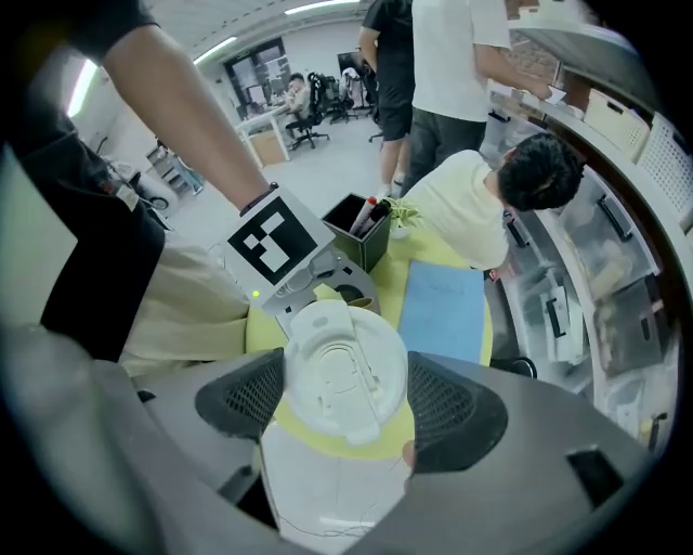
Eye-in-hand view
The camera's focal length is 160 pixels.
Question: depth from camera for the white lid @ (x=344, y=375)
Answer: 8.9 cm.

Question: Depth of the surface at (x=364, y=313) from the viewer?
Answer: 10.9 cm.

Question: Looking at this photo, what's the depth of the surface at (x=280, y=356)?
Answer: 10.8 cm.

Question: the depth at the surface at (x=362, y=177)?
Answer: 165.8 cm.

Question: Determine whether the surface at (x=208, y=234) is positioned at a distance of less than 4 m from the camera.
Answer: Yes.

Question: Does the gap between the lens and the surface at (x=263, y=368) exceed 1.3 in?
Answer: Yes.

